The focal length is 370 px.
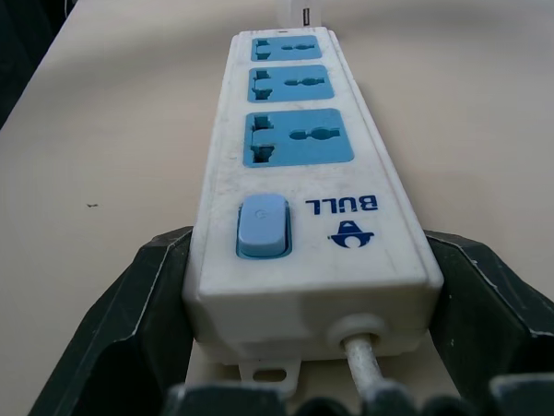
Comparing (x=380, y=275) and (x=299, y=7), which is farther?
(x=299, y=7)

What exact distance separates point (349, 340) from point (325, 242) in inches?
0.89

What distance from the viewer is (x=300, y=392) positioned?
0.302ft

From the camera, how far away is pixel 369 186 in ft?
0.297

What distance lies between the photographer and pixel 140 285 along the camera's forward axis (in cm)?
6.6

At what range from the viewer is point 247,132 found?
4.47 inches

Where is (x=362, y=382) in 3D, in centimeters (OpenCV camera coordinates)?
(1.8, 3.6, 7.5)

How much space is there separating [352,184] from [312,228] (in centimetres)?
1.8

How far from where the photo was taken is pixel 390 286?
0.235 ft

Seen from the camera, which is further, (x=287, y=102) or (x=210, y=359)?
(x=287, y=102)

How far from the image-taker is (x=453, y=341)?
0.241ft

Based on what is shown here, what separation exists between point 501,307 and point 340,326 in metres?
0.031

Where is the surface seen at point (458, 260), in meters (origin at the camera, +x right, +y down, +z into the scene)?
(0.037, 0.011, 0.073)

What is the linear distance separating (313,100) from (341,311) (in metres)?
0.078

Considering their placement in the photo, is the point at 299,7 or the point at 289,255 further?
the point at 299,7

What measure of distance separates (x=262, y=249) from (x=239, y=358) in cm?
2.8

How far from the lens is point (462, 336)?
0.232ft

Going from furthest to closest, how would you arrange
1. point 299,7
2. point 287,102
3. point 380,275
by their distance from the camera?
point 299,7, point 287,102, point 380,275

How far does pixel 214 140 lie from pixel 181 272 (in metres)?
0.051

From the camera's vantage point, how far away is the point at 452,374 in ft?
0.245

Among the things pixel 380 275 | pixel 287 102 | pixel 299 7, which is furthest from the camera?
pixel 299 7

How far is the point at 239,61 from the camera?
0.158 m

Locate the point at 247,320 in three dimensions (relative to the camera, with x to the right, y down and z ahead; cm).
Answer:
(-0.6, 2.4, 7.6)
